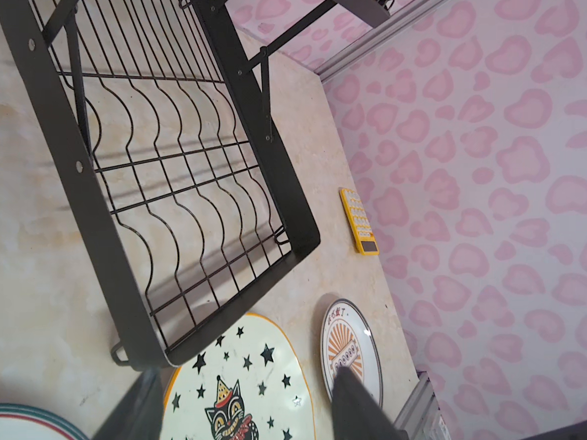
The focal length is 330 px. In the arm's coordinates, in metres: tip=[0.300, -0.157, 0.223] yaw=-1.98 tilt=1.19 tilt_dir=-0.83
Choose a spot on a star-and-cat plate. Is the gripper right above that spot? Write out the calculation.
Star-and-cat plate: at (249, 358)
Where the gripper would land: (20, 403)
Offset right in the picture ≈ 0.221 m
Offset up in the picture ≈ 0.043 m
Picture right, in the arm's axes = (cos(yaw), sin(yaw)) = (cos(-1.98), sin(-1.98)) = (-0.398, -0.917)
Picture up, in the arm's axes = (-sin(yaw), cos(yaw)) = (0.917, -0.398)
Move = offset right × picture right + offset up × picture up = 0.221 × (-0.398, -0.917) + 0.043 × (0.917, -0.398) = (-0.049, -0.220) m
Target = tip + move = (0.300, -0.157) + (-0.049, -0.220) = (0.251, -0.377) m
Length of the move = √((-0.049)² + (-0.220)²) = 0.225 m
Lined up (within 0.02 m)? 0.225 ≥ 0.02, so no
